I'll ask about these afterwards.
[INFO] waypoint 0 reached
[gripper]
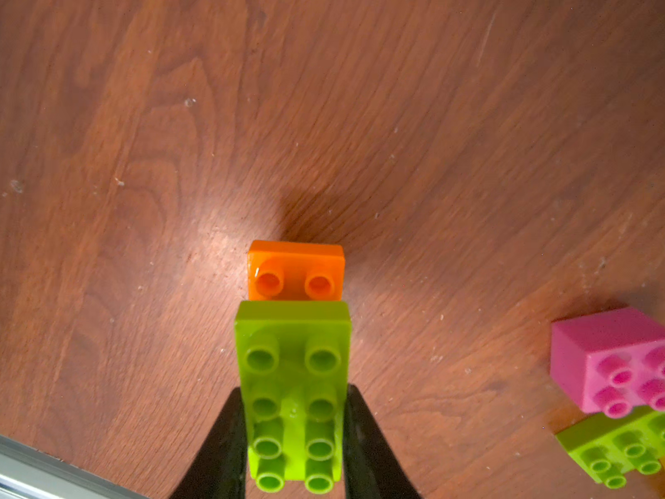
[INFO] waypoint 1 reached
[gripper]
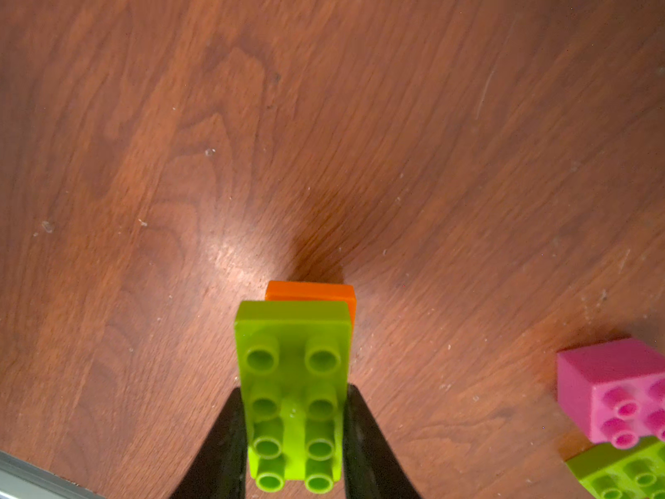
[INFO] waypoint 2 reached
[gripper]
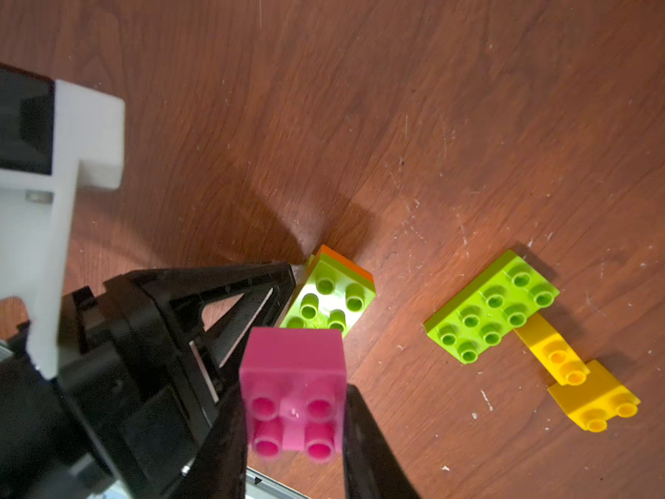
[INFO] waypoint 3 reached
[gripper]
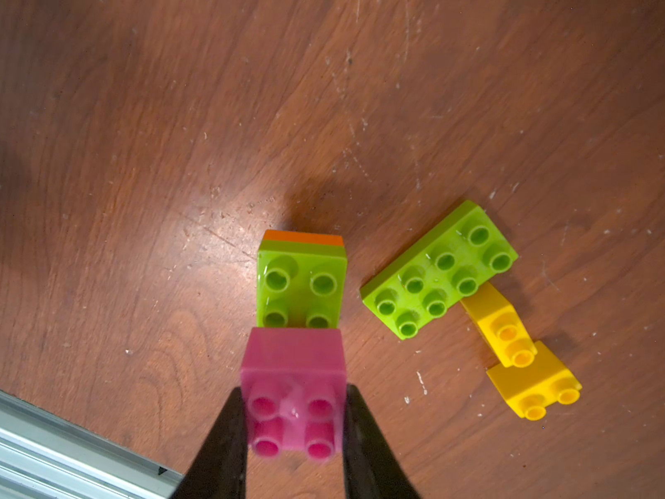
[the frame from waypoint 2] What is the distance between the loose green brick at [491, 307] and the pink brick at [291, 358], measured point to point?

~12.9 cm.

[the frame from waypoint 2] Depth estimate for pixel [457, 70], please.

~13.7 cm.

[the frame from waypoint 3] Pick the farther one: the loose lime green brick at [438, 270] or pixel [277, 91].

The loose lime green brick at [438, 270].

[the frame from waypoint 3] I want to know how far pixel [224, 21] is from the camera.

~10.0 cm.

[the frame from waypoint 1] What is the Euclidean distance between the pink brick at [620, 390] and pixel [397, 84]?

~14.2 cm.

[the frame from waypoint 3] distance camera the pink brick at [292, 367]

~7.9 cm.

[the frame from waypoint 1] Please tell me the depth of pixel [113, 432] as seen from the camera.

~15.5 cm.

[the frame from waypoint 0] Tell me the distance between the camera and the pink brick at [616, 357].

~12.3 cm.

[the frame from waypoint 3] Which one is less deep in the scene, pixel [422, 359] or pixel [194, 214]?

Pixel [194, 214].

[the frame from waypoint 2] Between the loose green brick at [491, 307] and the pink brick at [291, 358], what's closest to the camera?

The pink brick.

